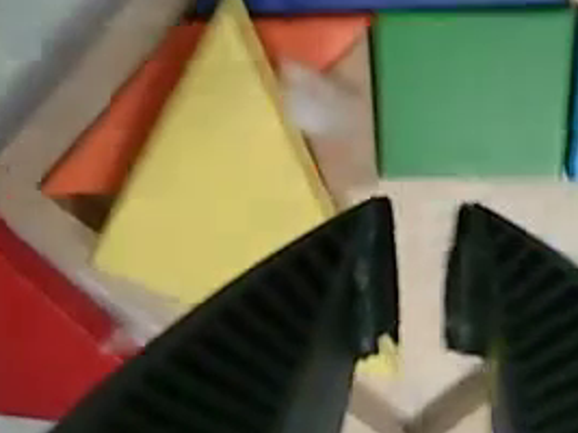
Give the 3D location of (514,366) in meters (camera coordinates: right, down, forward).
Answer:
(0.023, 0.015, 0.099)

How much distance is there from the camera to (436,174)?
0.18 metres

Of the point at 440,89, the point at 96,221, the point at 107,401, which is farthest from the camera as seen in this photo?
the point at 96,221

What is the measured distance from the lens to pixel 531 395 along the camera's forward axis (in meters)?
0.10

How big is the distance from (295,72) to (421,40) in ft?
0.08

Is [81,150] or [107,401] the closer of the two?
[107,401]

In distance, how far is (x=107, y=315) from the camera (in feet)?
0.72

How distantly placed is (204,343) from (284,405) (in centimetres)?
1.3

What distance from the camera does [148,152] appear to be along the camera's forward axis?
184 mm

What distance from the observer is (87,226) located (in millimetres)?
200

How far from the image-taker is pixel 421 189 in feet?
0.63

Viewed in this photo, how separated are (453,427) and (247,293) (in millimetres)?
119

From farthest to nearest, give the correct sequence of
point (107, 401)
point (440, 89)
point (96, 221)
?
point (96, 221) → point (440, 89) → point (107, 401)

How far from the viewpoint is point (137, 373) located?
0.10 metres

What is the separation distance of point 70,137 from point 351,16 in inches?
2.29

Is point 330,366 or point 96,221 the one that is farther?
point 96,221

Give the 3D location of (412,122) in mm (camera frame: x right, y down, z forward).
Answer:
(22, -17, 175)

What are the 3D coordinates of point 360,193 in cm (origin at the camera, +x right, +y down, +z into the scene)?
(1.4, -0.4, 19.1)

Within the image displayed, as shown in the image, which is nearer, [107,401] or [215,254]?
[107,401]

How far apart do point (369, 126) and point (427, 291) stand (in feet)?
0.15

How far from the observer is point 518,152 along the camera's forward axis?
0.572ft

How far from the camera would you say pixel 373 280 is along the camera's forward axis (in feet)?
0.40
